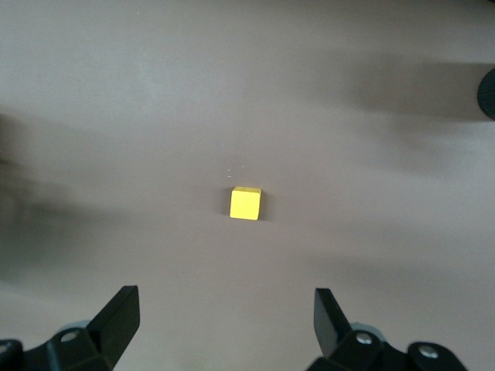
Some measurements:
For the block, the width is 5.4 cm.
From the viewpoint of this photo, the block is 52.4 cm away.
